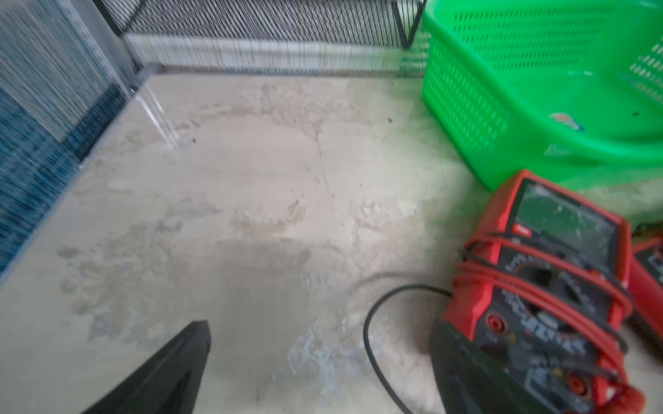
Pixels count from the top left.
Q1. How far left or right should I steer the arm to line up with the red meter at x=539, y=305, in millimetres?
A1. 122 mm right

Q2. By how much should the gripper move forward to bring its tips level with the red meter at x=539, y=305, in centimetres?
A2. 2.8 cm

